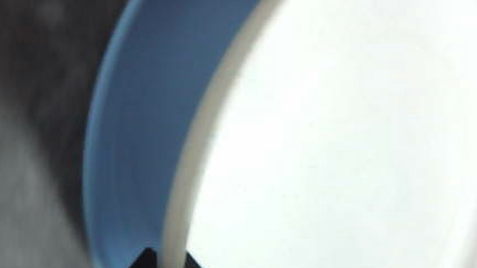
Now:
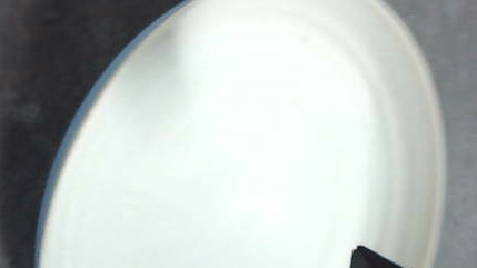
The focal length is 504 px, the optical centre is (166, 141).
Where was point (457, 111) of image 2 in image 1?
hidden
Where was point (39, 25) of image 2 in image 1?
out of view
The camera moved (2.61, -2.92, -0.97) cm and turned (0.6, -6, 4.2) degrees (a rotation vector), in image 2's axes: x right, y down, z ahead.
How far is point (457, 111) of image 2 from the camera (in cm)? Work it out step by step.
Match in image 1: hidden, so can't triangulate
Depth ≈ 29.9 cm
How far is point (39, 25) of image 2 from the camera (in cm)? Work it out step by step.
Match in image 1: out of view, so can't triangulate
Depth ≈ 17.9 cm
